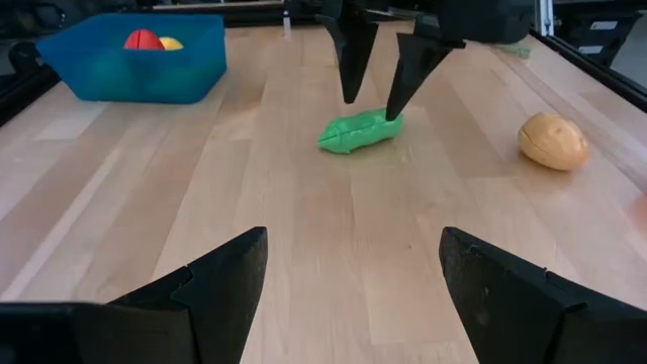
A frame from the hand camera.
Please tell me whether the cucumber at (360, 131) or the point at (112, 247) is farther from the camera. Of the cucumber at (360, 131) and the point at (112, 247), the more distant from the viewpoint is the cucumber at (360, 131).
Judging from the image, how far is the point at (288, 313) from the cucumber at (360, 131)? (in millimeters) Measured point to point, the point at (288, 313) and the cucumber at (360, 131) are 171 millimeters apart.
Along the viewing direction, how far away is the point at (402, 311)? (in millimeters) The distance from the camera to the point at (402, 311) comes out to 193 millimeters.
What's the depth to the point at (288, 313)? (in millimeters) In this image, the depth of the point at (288, 313) is roughly 194 millimeters.
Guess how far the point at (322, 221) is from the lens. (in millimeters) The depth of the point at (322, 221) is 246 millimeters.
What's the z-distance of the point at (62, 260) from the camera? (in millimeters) The camera is separated from the point at (62, 260) by 227 millimeters.
